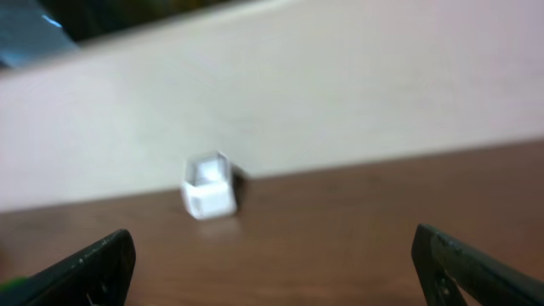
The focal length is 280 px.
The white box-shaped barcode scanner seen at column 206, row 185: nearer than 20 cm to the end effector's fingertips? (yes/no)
No.
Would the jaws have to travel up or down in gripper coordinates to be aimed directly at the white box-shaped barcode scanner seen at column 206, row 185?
Down.
